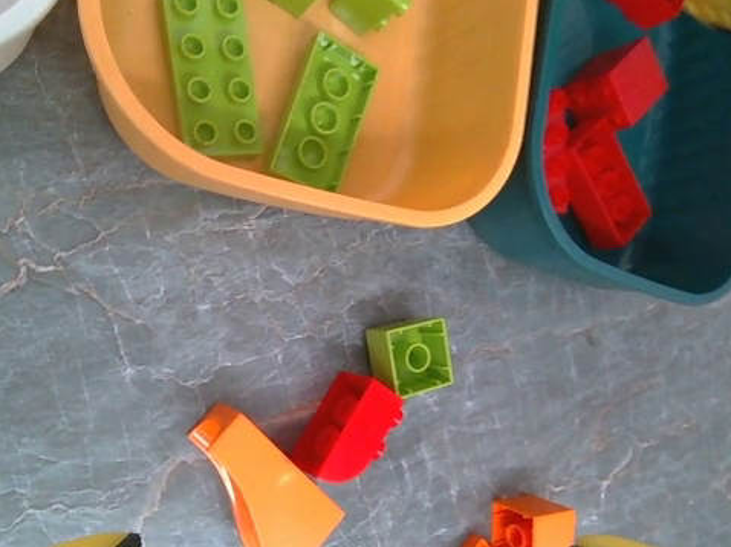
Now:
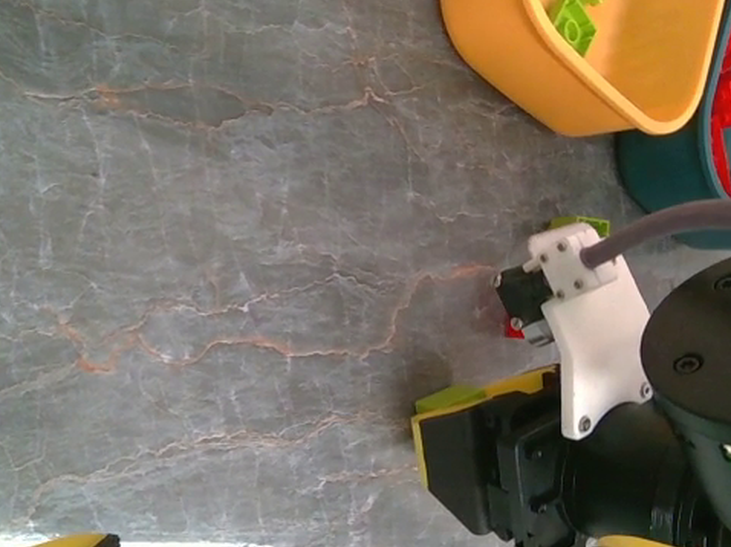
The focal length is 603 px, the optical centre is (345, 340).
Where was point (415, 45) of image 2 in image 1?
[91, 176]
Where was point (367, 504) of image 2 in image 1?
out of view
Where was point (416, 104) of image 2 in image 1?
[111, 254]
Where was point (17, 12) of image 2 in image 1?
out of view
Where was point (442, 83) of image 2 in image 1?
[149, 211]
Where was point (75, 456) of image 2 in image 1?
out of view
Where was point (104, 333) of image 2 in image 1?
out of view
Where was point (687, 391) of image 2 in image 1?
moved
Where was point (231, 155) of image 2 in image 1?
out of view
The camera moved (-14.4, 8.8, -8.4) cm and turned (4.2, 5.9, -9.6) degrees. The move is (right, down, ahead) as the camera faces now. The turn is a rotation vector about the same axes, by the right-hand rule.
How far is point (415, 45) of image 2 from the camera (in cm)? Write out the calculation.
Match in image 1: (91, 176)
Lens distortion: small
With the camera's turn undone = (91, 176) rotated by (-4.2, -5.9, 9.6) degrees = (49, 170)
Shift in x = 49 - 415 = -366 px
Pixels from centre = 49 - 345 = -296 px
Depth = (focal length × move right - pixels from centre × move ahead) / shift = (603 × (-14.4) - (-296) × (-8.4)) / (-366) = (-8683.2 - 2486.4) / (-366) = -11169.6 / (-366) = 30.5 cm
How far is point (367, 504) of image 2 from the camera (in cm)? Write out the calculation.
Match in image 1: out of view, so can't triangulate
Depth by eye ≈ 30.7 cm
